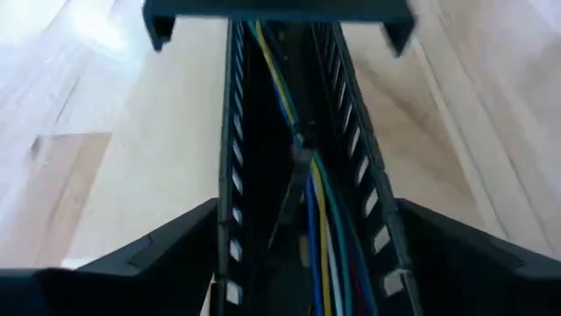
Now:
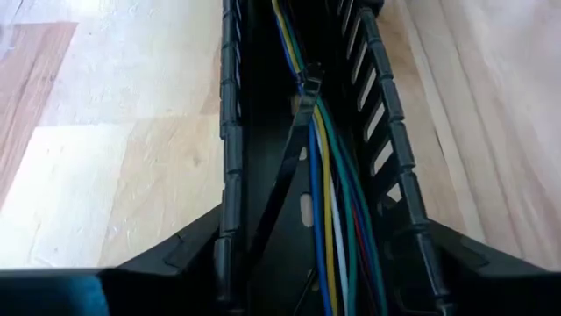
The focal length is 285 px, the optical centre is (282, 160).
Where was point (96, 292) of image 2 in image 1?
on the gripper
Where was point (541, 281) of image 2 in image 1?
on the gripper
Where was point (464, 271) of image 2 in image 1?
on the gripper
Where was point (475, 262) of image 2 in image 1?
on the gripper
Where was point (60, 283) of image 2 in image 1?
on the gripper
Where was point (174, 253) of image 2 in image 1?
on the gripper
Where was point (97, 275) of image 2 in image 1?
on the gripper
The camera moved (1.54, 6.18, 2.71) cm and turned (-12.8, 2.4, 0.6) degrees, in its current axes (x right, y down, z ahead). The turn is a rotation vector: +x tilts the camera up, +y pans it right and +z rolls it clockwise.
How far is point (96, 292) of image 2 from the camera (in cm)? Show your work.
Match in image 1: it moves with the camera, so can't triangulate
Estimated depth: about 3.4 cm
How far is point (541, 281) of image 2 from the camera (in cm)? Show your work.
Match in image 1: it moves with the camera, so can't triangulate
Estimated depth: about 4.4 cm
